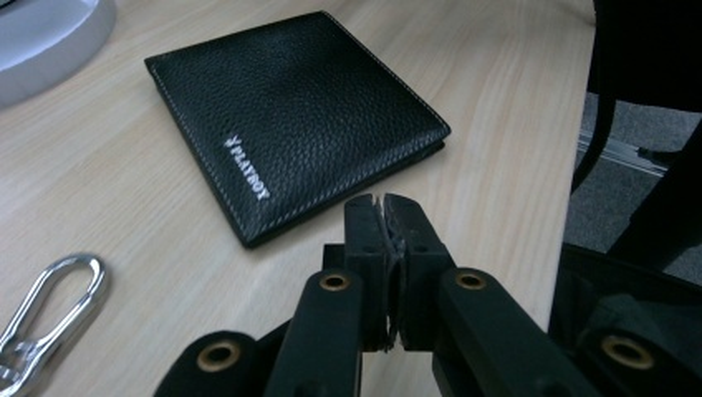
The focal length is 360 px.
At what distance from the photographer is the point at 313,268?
0.13 meters

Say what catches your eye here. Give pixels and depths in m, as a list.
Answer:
- clip (53,293): 0.118 m
- wallet (290,116): 0.157 m

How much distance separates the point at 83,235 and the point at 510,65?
24.1 cm

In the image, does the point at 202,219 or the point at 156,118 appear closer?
the point at 202,219

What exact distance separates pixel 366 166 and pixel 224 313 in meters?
0.08

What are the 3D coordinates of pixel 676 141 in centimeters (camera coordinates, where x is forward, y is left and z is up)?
(108.8, -99.2, 17.6)

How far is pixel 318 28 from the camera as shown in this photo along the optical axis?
19.6cm

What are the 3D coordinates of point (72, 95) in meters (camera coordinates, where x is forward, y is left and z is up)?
(0.176, 0.138, 0.051)

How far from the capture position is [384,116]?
0.529ft

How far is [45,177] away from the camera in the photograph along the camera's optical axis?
0.477 feet

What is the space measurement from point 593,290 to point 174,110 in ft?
0.98

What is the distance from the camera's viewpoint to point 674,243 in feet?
1.12

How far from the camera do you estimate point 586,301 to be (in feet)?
0.84

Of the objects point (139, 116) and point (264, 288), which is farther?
point (139, 116)

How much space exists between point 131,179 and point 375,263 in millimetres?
124

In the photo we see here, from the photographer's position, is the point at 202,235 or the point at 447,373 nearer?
the point at 447,373

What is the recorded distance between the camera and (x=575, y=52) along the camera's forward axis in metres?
0.24

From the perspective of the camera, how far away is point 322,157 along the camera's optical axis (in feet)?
0.48
